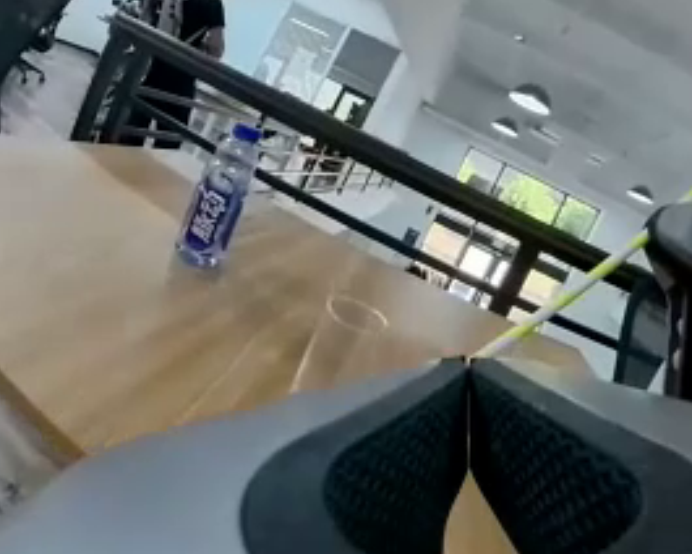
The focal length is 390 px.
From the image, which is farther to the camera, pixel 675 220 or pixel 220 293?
pixel 220 293

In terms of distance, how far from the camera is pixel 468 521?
0.354 metres

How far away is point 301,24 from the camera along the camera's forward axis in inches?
198.16

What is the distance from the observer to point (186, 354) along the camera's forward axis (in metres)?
0.430

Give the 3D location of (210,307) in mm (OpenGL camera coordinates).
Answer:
(-172, -41, -525)

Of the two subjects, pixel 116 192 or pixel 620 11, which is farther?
pixel 620 11

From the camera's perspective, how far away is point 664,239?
144 mm

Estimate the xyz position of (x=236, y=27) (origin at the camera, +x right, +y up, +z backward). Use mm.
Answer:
(-1792, 3485, -5131)

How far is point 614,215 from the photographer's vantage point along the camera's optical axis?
5.638 meters

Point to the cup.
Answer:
[335, 346]

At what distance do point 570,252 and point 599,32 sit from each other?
434.5 centimetres

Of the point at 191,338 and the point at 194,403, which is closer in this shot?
the point at 194,403

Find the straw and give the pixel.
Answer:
[604, 267]

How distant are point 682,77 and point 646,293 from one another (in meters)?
4.686

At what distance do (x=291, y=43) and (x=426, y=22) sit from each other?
7.110ft

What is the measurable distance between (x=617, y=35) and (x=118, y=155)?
497.8cm

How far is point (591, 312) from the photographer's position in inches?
224.41

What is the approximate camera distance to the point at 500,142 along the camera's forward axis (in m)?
5.800

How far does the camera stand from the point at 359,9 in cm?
469.0
